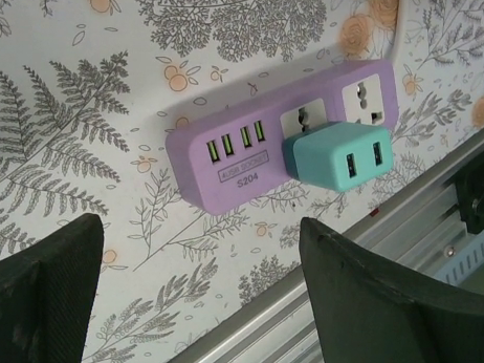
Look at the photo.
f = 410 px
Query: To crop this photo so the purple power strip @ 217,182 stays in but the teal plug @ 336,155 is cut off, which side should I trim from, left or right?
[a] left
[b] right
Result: [b] right
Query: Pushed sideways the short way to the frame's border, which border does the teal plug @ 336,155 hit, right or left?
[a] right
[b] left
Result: [a] right
